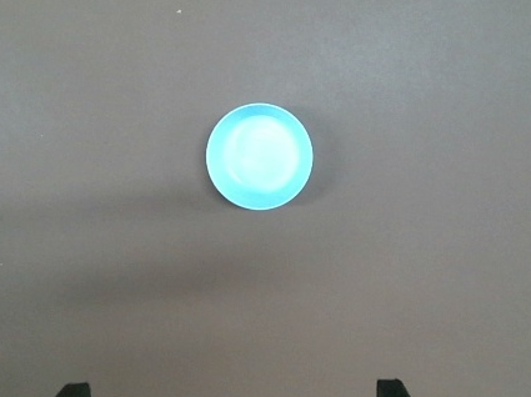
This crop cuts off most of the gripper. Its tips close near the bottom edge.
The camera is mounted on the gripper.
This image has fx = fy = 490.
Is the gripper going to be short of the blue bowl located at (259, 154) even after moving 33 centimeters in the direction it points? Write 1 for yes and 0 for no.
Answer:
1
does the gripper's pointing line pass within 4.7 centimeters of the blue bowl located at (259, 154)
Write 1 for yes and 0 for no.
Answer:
0
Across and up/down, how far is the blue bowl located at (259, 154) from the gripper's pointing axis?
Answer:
0.6 centimeters to the right / 8.1 centimeters up
